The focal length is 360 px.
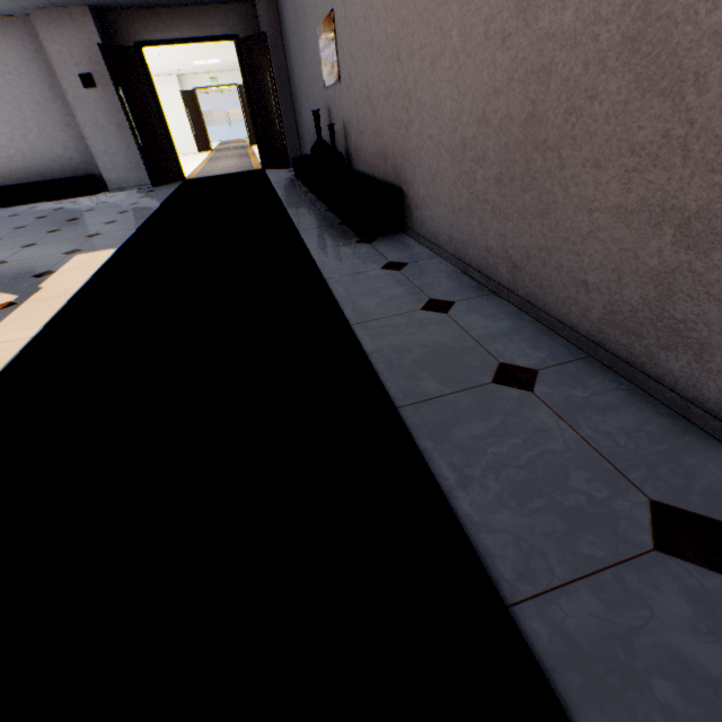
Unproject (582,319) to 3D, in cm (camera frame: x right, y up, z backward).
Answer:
(101, 19, -164)

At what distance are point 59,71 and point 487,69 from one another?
910 centimetres

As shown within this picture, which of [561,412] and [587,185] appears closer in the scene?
[561,412]

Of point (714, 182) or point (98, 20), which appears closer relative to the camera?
point (714, 182)

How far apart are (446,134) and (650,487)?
2299 millimetres

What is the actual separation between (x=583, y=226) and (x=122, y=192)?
375 inches

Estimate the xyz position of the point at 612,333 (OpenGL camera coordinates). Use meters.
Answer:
(1.05, 0.12, -1.51)

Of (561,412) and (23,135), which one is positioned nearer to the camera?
(561,412)

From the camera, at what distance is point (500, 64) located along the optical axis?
1.77 metres

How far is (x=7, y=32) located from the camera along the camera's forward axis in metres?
6.73

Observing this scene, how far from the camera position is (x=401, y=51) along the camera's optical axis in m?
2.71

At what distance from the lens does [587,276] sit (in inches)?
61.7

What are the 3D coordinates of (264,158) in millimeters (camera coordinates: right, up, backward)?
(-2369, 4974, -8867)

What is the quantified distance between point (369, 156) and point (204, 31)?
661 centimetres

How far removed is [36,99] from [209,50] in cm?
652

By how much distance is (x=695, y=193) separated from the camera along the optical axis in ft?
3.64

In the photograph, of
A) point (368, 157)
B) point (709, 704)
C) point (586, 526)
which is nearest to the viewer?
point (709, 704)

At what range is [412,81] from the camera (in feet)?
8.71

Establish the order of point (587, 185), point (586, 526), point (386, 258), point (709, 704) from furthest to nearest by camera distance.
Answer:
point (386, 258), point (587, 185), point (586, 526), point (709, 704)

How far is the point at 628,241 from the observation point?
1349mm

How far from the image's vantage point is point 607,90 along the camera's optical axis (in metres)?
1.30

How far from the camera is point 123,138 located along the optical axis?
767cm

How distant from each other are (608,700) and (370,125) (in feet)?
14.2
